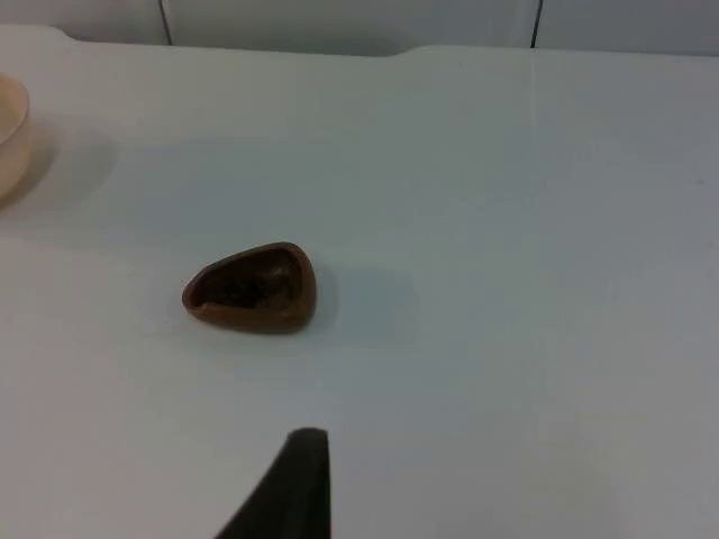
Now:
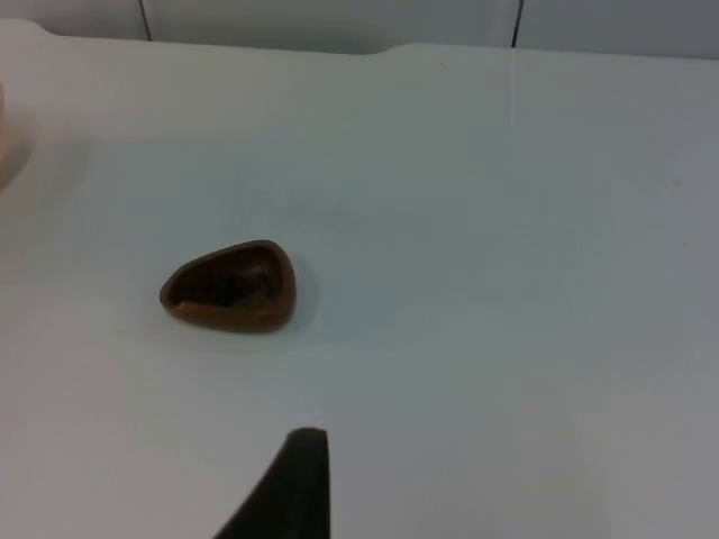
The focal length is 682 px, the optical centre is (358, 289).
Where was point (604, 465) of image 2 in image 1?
[625, 465]
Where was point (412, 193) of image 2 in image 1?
[430, 195]
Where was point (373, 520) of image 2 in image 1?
[395, 519]
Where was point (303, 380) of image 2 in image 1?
[324, 380]
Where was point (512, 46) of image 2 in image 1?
[531, 47]
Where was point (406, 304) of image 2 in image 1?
[425, 305]
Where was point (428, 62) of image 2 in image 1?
[445, 63]
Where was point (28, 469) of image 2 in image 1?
[56, 469]
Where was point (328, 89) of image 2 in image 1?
[346, 91]
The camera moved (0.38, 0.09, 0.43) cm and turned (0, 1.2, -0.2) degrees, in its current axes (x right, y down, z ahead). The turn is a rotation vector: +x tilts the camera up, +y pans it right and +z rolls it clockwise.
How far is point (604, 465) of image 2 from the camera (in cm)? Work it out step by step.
Match in image 1: (625, 465)
Lens distortion: small
With the camera's turn undone = (625, 465) rotated by (0, -1.2, 0.2) degrees = (608, 465)
Shift in x = 608 - 604 = 4 px, too small to triangulate
Depth ≈ 41.7 cm
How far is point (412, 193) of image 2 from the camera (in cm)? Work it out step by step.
Match in image 1: (430, 195)
Lens distortion: small
With the camera's turn undone = (430, 195) rotated by (0, -1.2, 0.2) degrees = (416, 195)
Shift in x = 416 - 412 = 4 px, too small to triangulate
Depth ≈ 58.2 cm
